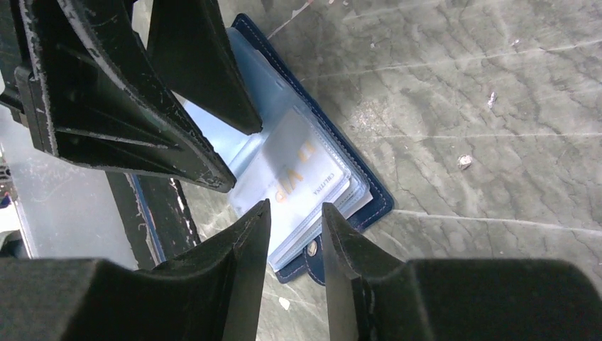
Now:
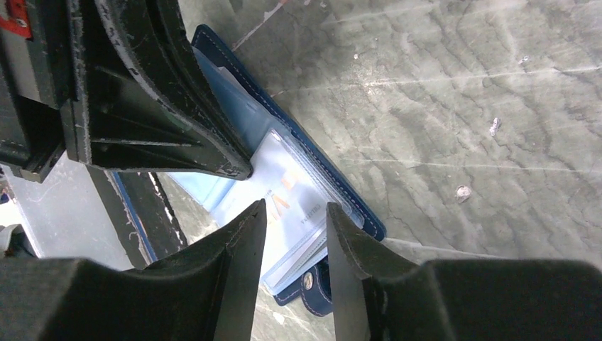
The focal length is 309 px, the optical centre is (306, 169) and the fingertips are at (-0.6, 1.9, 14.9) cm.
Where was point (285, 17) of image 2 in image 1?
[311, 14]
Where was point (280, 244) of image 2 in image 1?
[289, 220]
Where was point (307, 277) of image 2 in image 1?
[311, 246]
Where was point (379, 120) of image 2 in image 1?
[391, 100]
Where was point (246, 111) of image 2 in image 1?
[275, 87]
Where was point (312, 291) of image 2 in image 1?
[315, 257]
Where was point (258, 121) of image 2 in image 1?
[284, 97]
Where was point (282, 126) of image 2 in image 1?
[304, 104]
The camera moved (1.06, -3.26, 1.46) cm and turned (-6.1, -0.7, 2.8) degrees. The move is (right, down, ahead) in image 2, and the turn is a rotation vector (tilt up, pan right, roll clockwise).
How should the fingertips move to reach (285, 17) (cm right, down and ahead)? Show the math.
Match in image 1: (311, 14)
Lens distortion: small
Corrected for the turn = (311, 14) rotated by (6.1, 0.7, -2.8) degrees = (306, -30)
Shift in y = -30 − 17 = -47 px
Pixels from centre = -30 − 169 = -199 px
Depth = (focal length × move down − pixels from centre × move ahead) ÷ shift = (309 × (-3.26) − (-199) × 1.46) ÷ (-47) = (-1007.34 − (-290.54)) ÷ (-47) = -716.8 ÷ (-47) = 15.3 cm
Right of the camera = (x − centre x) × depth ÷ focal length = (285 − 306) × 15.3 ÷ 309 = -1.0 cm
Down from the camera = (y − centre y) × depth ÷ focal length = (17 − 169) × 15.3 ÷ 309 = -7.5 cm
From the fingertips = (right, down, depth) − fingertips = (-1.0, -7.5, 15.3) − (-0.6, 1.9, 14.9) = (-0.4, -9.4, 0.4) cm
Between the fingers? no
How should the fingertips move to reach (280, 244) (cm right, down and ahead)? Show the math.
Match in image 1: (289, 220)
Lens distortion: small
Corrected for the turn = (289, 220) rotated by (6.1, 0.7, -2.8) degrees = (295, 187)
Shift in y = 187 − 244 = -57 px
Pixels from centre = 187 − 169 = 18 px
Depth = (focal length × move down − pixels from centre × move ahead) ÷ shift = (309 × (-3.26) − 18 × 1.46) ÷ (-57) = (-1007.34 − 26.28) ÷ (-57) = -1033.62 ÷ (-57) = 18.1 cm
Right of the camera = (x − centre x) × depth ÷ focal length = (280 − 306) × 18.1 ÷ 309 = -1.5 cm
Down from the camera = (y − centre y) × depth ÷ focal length = (244 − 169) × 18.1 ÷ 309 = 4.4 cm
From the fingertips = (right, down, depth) − fingertips = (-1.5, 4.4, 18.1) − (-0.6, 1.9, 14.9) = (-0.9, 2.5, 3.2) cm
Between the fingers? no
